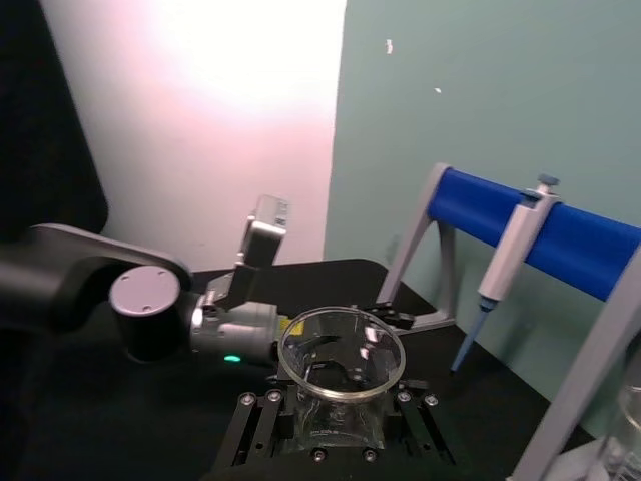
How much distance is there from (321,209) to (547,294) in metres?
0.720

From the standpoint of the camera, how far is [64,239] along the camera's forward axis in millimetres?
356

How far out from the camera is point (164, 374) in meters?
0.495

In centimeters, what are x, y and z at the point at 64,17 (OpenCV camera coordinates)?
(-51.2, -45.2, 79.1)

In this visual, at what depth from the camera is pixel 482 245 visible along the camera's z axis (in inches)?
24.10

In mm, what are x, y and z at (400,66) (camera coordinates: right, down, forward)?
(162, -345, 777)

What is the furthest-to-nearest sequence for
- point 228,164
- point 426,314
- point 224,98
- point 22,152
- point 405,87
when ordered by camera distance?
point 228,164 > point 224,98 > point 405,87 > point 426,314 > point 22,152

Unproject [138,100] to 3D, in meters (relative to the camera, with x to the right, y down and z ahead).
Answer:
(-0.408, -0.319, 0.892)

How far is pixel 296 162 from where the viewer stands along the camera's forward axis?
1074 millimetres

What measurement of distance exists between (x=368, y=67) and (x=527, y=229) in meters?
0.632

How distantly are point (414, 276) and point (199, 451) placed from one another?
515 mm

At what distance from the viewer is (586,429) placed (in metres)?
0.473

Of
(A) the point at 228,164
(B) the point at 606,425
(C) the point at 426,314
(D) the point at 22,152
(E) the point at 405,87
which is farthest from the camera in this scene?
(A) the point at 228,164

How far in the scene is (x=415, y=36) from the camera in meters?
0.729

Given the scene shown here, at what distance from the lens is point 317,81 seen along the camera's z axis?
100.7cm

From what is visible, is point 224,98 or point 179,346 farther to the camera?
point 224,98

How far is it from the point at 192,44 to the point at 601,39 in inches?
30.66

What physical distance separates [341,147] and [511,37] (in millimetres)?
551

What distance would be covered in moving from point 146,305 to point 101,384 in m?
0.209

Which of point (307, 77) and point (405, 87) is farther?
point (307, 77)

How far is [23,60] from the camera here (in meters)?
0.536

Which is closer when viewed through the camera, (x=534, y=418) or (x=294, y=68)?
(x=534, y=418)

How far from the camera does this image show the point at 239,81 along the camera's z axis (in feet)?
3.106
